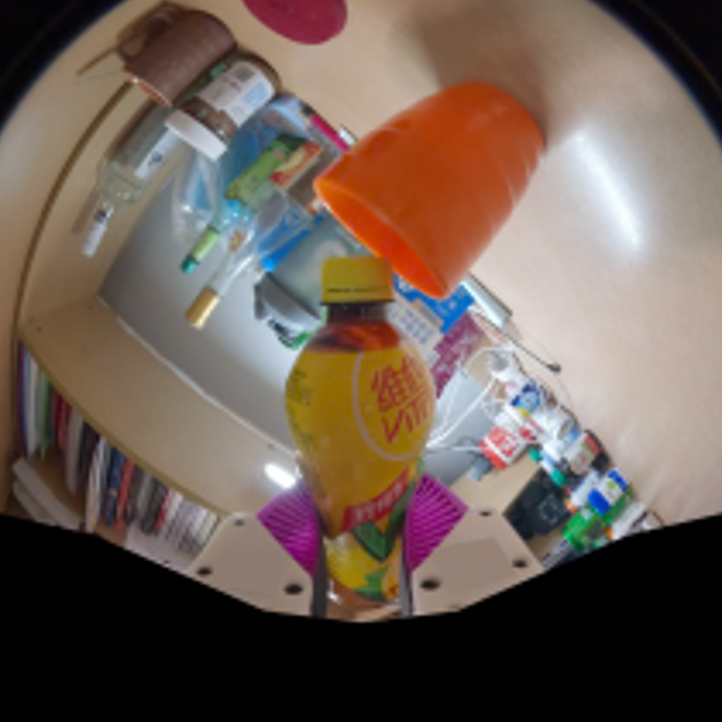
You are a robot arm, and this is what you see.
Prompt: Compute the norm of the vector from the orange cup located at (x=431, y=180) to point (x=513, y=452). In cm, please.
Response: about 67.7cm

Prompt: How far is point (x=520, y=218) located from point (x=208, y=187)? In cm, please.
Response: about 38.6cm

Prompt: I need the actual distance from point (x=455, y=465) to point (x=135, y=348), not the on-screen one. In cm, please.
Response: about 87.7cm

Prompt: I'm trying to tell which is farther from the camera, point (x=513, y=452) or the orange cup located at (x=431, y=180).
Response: point (x=513, y=452)

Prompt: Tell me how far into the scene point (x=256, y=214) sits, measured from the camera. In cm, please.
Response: about 31.8cm

